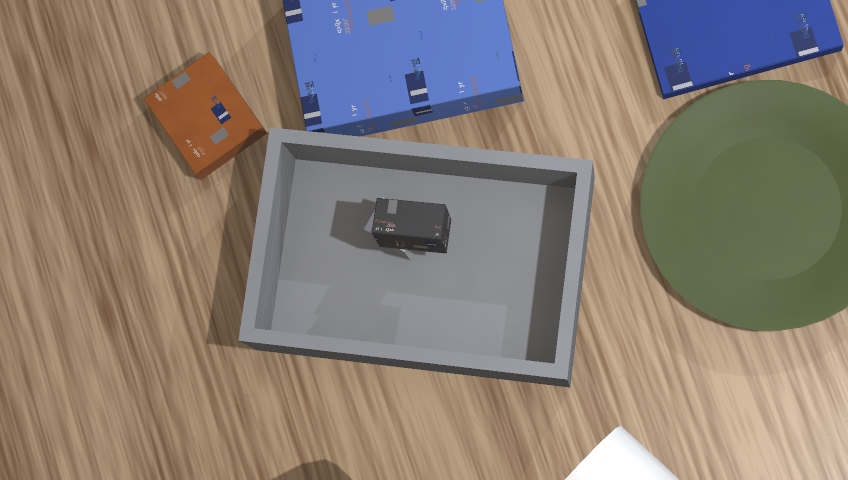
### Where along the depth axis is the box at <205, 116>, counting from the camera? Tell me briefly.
1.71 metres.

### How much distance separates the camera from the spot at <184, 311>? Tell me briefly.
1.71 metres.

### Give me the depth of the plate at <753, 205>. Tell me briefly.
Estimated at 1.66 metres.

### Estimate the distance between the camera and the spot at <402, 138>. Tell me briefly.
1.72 metres, roughly.

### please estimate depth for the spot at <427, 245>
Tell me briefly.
1.62 metres, roughly.

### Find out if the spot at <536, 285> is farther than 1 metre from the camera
Yep.

